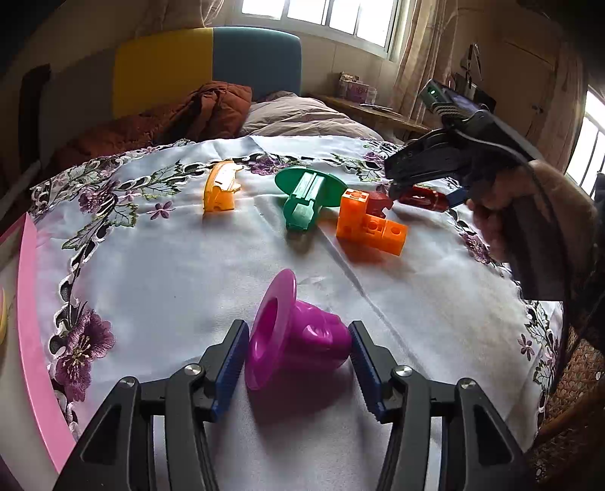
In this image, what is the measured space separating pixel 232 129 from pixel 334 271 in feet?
1.653

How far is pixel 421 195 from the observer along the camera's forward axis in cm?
23.8

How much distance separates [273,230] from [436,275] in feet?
0.490

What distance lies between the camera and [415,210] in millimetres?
265

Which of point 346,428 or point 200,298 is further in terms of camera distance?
point 200,298

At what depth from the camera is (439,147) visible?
13.6cm

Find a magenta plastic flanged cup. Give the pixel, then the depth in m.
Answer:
(292, 337), 0.091 m

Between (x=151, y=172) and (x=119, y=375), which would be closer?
(x=119, y=375)

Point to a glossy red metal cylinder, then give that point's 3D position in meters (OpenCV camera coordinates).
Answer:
[422, 195], at (0.147, -0.080, 0.237)

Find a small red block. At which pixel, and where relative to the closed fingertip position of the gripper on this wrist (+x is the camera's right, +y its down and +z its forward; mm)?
(379,199), offset (76, -94, 70)

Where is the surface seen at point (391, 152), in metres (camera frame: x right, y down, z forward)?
(0.201, -0.239, 0.428)

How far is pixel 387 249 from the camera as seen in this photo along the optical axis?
18.0 centimetres

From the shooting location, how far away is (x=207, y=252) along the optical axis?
15.9 centimetres

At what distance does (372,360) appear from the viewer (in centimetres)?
8.2

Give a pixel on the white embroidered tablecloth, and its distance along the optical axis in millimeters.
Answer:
(181,271), 143 millimeters

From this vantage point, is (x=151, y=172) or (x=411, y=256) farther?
(x=151, y=172)

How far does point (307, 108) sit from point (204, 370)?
64.2 cm

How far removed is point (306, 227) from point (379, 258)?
0.216ft

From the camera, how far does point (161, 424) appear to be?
0.076m

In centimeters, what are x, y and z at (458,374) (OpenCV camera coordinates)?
(10.7, 7.3, 11.4)

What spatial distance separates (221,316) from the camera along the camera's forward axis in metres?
0.126
